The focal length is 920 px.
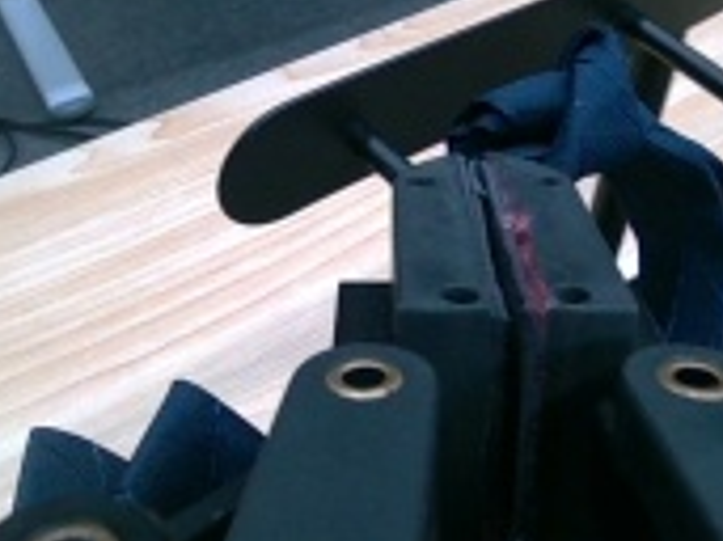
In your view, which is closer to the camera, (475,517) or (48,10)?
(475,517)

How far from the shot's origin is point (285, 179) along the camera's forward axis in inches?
5.78

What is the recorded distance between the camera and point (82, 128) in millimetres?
1393

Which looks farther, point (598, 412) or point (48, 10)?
point (48, 10)

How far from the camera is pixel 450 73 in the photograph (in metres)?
0.156

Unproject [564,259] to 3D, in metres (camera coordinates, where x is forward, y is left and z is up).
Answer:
(0.088, -0.020, 0.001)

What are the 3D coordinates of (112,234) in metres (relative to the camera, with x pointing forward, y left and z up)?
(0.391, 0.105, 0.016)

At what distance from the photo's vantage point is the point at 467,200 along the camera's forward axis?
103 millimetres

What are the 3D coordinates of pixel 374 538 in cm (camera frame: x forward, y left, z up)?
(5.8, -0.1, -1.6)

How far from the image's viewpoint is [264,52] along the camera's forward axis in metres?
1.515

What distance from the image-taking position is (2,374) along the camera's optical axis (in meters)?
0.348

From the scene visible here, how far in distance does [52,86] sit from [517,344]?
1430 millimetres

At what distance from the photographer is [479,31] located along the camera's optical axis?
0.155m

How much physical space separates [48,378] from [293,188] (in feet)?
0.752

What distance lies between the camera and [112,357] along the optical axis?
35.2cm

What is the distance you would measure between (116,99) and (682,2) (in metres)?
1.343

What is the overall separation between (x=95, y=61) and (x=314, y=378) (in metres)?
1.530

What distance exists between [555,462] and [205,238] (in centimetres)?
31.8

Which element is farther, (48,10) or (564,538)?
(48,10)

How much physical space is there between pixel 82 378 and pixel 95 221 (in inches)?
3.09

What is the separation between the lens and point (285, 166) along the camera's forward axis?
14.5 cm
